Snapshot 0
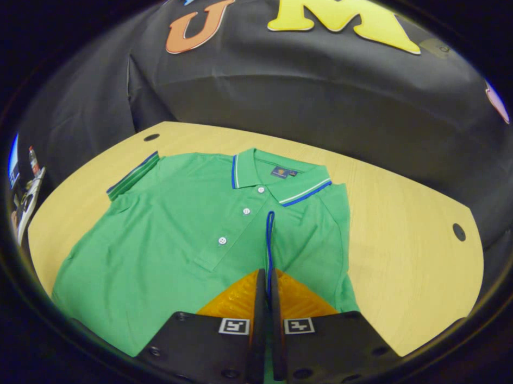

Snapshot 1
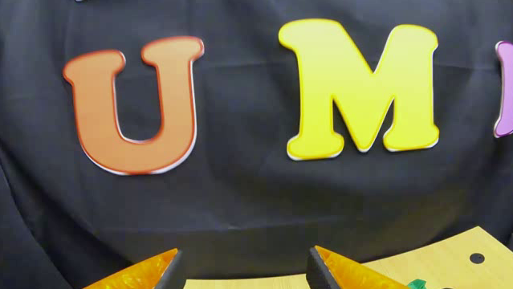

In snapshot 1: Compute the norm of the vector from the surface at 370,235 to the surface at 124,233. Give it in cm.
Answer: Approximately 59.2 centimeters.
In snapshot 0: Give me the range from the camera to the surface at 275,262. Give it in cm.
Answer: It's 16.8 centimeters away.
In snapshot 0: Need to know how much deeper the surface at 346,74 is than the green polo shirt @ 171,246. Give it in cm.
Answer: I'd say 6.7 centimeters.
